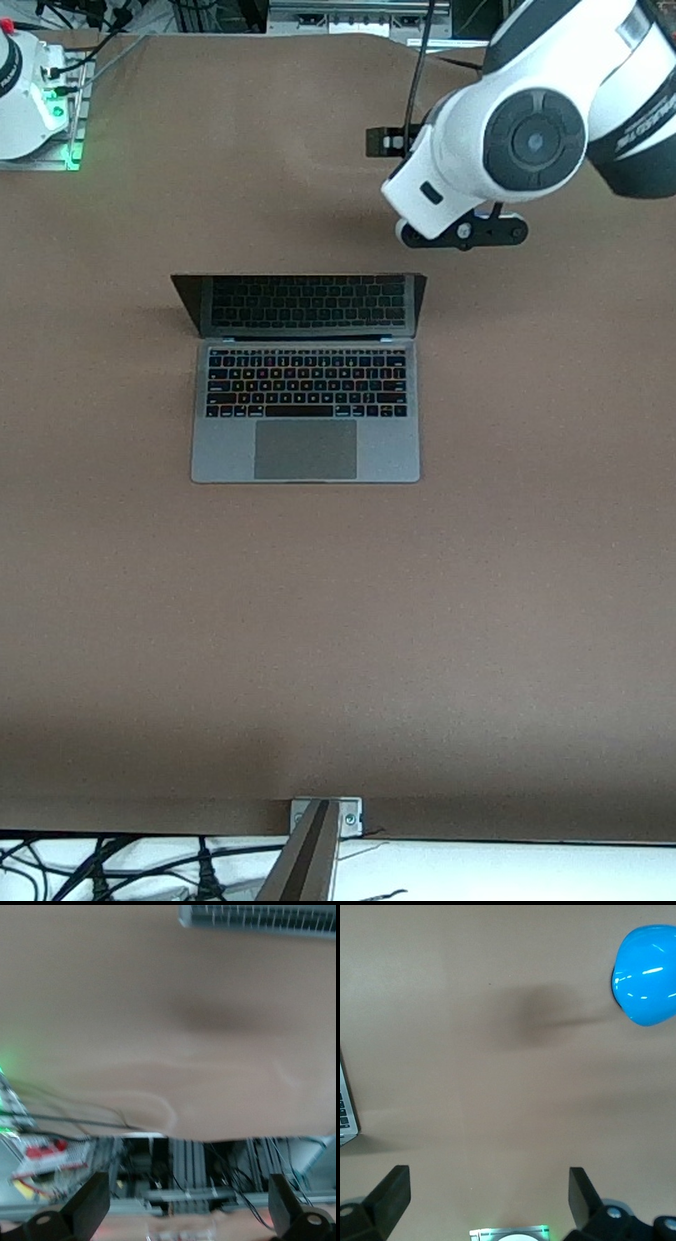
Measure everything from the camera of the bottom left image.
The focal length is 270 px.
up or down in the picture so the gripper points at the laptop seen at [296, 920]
up
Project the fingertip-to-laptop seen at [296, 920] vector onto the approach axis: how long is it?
19.5 cm
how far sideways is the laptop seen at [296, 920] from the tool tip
right: 12.2 cm
